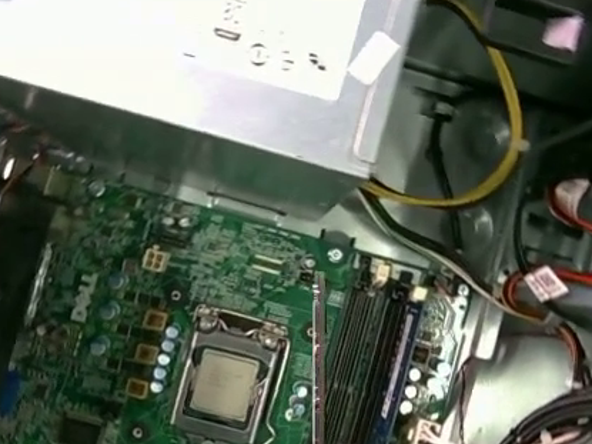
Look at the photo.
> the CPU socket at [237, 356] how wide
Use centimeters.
4.8cm
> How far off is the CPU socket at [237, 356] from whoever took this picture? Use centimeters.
29.8cm
